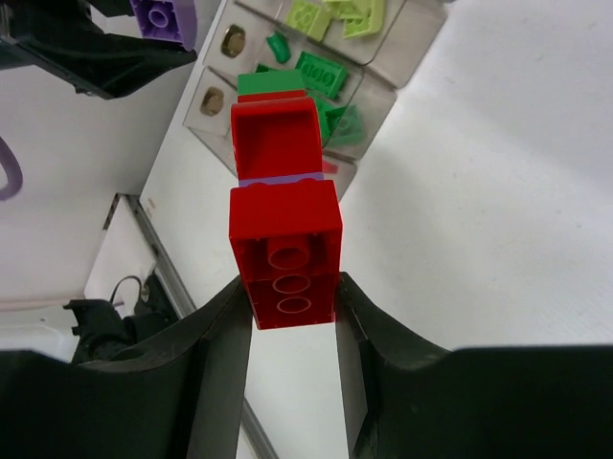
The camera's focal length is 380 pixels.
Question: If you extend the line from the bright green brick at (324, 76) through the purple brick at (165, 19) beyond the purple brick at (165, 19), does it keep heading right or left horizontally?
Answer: left

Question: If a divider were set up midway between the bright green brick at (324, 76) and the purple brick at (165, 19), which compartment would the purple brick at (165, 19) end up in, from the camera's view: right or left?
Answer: left

